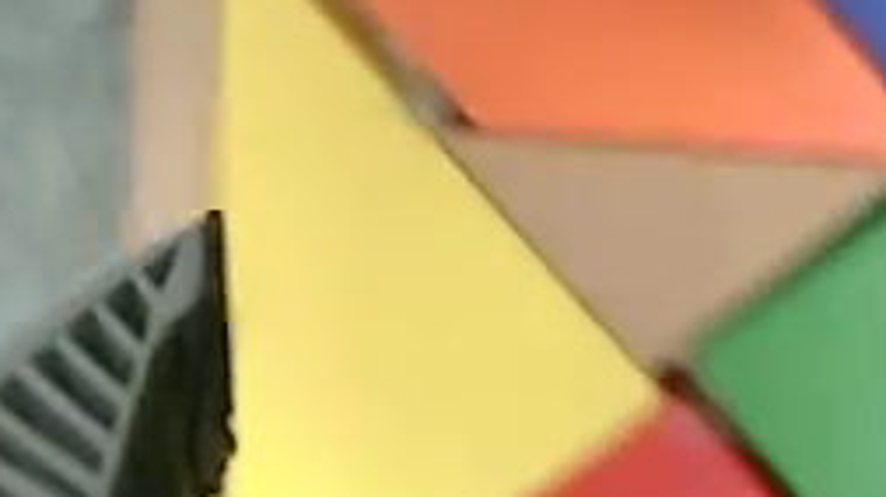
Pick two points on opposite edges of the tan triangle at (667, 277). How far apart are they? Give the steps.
Physical size: about 2.3 cm
Edge pixels: (660, 366), (679, 150)
Apparent size = sqrt((679 - 660)^2 + (366 - 150)^2) = 217 px
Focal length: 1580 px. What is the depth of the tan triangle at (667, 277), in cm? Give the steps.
Distance from the camera = focal length * physical size / apparent size = 1580 * 2.3 / 217 = 16.7 cm
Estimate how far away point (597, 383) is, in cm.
16.7
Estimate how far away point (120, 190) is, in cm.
18.5
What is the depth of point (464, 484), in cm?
17.2
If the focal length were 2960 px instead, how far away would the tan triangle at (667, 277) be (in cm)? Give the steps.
Distance from the camera = focal length * physical size / apparent size = 2960 * 2.3 / 217 = 31.4 cm
